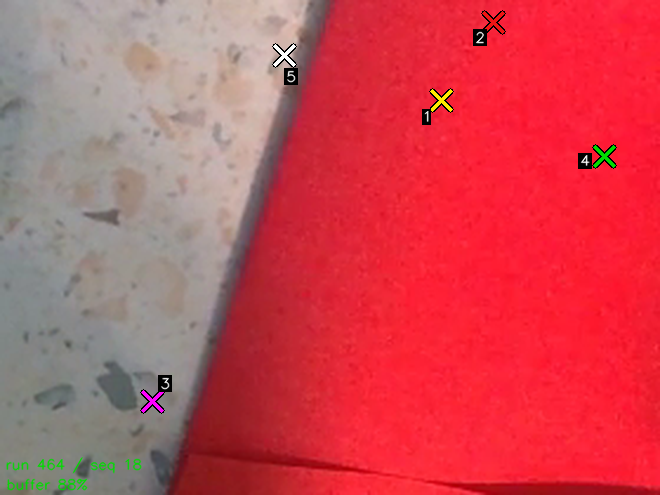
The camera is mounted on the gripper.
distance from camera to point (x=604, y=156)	0.107 m
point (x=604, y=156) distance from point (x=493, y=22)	0.021 m
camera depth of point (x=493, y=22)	0.097 m
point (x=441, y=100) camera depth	0.096 m
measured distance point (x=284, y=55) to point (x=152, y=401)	0.035 m
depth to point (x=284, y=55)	0.087 m
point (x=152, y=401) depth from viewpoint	0.086 m
